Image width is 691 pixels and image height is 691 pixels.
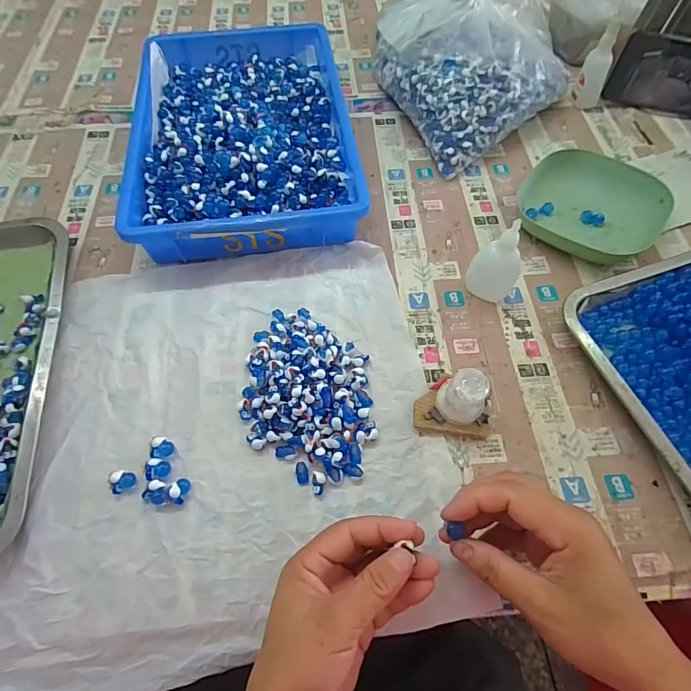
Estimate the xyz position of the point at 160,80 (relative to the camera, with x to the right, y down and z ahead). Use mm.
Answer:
(-246, -351, 535)

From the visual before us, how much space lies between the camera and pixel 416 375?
36.9cm

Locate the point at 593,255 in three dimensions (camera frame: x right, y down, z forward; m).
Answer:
(0.268, -0.097, 0.436)

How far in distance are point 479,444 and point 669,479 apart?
0.495 feet

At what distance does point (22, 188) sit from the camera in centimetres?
48.3

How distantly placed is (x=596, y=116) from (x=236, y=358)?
0.572m

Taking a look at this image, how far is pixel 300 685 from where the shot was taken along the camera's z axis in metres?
0.210

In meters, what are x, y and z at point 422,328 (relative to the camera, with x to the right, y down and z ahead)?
(0.076, -0.016, 0.397)

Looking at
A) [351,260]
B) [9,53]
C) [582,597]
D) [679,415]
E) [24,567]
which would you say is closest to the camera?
[582,597]

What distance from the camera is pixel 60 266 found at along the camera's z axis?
418 mm

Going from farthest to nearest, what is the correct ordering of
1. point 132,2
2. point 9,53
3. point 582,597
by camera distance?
point 132,2 → point 9,53 → point 582,597

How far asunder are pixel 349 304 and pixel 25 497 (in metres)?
0.312

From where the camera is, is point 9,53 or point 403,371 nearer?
point 403,371

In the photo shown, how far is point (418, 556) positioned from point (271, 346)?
211 millimetres

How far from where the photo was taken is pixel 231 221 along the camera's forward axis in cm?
38.5

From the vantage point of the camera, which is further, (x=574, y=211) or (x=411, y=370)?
(x=574, y=211)

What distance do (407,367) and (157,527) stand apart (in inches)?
9.55

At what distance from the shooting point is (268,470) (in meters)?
0.330

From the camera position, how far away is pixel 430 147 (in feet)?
1.653

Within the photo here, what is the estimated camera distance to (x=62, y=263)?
42.1 cm

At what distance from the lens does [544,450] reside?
1.109ft

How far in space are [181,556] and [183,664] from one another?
6.6cm
